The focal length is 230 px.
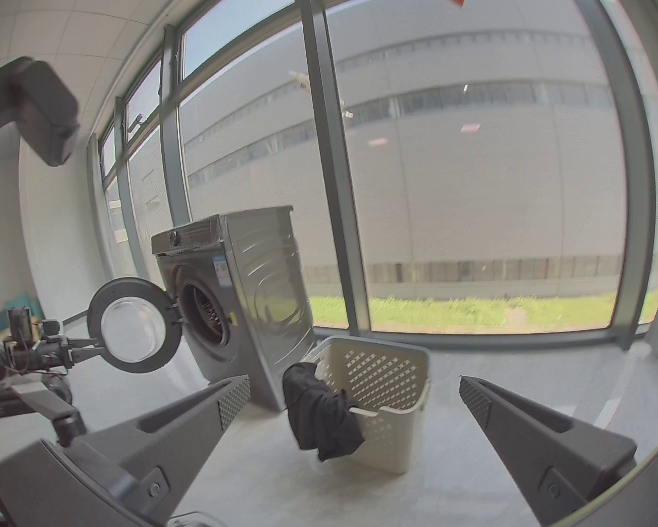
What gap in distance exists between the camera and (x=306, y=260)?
1339mm

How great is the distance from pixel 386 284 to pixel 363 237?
0.27 metres

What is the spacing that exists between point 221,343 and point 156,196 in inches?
78.78

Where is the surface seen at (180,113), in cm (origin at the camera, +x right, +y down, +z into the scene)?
(-135.1, -133.0, 161.1)

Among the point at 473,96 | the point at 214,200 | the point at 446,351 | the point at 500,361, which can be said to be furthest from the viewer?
the point at 214,200

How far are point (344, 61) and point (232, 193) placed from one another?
1.08m

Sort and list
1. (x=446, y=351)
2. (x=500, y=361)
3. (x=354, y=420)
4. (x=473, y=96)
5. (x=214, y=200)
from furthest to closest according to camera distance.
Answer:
(x=214, y=200) > (x=446, y=351) > (x=500, y=361) > (x=473, y=96) > (x=354, y=420)

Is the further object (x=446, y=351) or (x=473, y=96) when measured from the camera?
(x=446, y=351)

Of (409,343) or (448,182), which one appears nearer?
(448,182)

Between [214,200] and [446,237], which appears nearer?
[446,237]

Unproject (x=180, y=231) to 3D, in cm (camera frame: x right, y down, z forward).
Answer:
(-56.8, -12.2, 78.2)

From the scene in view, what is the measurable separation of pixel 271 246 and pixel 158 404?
1083 mm

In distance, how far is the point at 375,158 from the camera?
3.294 ft

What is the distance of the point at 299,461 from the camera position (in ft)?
2.07

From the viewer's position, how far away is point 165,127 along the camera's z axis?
152.2cm

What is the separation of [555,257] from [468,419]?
32.06 inches

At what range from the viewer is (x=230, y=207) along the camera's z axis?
153.8 centimetres

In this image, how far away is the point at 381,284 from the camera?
1173 mm

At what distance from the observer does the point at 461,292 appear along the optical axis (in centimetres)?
99.4

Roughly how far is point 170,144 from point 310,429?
2.21 metres

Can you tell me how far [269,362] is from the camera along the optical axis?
0.82 m

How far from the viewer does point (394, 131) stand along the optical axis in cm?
92.6

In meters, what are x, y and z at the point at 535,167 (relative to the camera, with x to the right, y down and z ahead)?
(0.874, -0.418, 0.692)
